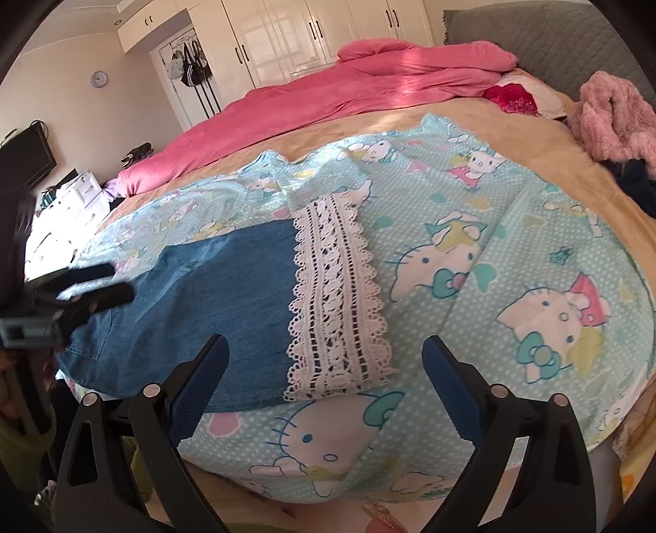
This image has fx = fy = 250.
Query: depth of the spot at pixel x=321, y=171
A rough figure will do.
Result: around 0.41 m
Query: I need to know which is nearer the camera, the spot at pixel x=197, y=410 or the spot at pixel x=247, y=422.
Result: the spot at pixel x=197, y=410
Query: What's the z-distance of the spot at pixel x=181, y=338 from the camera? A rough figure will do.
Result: around 0.20 m
